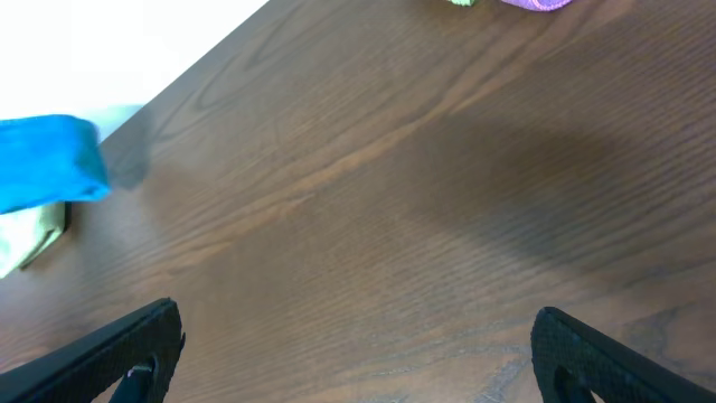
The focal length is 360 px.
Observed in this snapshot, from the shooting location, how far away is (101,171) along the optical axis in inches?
17.98

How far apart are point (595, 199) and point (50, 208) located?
73.7 centimetres

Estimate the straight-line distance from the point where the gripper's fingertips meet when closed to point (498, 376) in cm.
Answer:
16.1

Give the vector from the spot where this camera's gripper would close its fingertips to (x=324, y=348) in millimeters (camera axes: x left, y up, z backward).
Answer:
(22, -79, -181)

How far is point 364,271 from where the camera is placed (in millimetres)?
283

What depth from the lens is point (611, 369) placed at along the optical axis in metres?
0.067

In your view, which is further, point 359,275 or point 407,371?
point 359,275

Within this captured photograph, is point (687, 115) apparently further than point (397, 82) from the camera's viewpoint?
No

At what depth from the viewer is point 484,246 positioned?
24.3cm

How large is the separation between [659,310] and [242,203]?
13.67 inches

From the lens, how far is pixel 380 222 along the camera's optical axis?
29.1 centimetres

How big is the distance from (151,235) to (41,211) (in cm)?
27.7

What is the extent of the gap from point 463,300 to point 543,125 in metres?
0.133

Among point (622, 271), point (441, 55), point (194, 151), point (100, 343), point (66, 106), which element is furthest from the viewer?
point (66, 106)

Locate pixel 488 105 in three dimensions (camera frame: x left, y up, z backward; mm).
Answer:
(-103, 72, -280)

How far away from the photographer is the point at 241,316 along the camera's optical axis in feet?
1.084

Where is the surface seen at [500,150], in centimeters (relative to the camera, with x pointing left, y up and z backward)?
(-10.5, 3.5, -26.2)

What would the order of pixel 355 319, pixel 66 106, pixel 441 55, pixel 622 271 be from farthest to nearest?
pixel 66 106 > pixel 441 55 > pixel 355 319 > pixel 622 271

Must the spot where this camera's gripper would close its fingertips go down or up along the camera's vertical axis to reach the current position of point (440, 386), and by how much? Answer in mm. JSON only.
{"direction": "down", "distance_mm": 82}

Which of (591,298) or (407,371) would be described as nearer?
(591,298)

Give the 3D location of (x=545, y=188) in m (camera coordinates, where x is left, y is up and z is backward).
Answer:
(-0.125, 0.007, -0.237)

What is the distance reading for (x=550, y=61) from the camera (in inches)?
10.48

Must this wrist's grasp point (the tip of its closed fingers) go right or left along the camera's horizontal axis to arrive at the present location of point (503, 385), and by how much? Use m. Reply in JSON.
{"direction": "right", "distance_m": 0.087}

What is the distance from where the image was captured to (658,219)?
7.87 inches

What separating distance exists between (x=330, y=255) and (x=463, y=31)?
22.7cm

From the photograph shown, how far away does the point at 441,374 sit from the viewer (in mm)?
228

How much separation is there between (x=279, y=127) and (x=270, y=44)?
146mm
